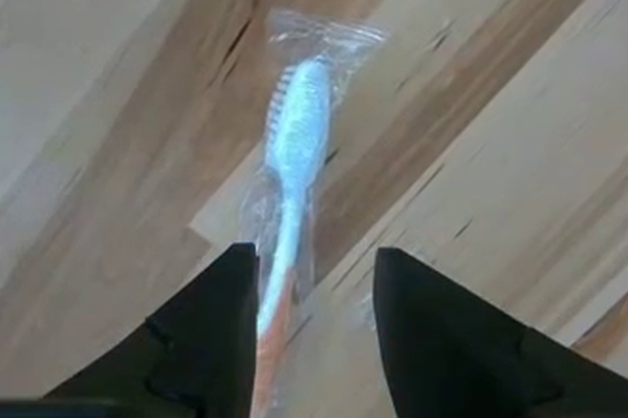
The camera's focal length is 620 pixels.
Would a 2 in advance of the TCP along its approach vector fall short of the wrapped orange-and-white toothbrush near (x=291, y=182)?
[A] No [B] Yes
B
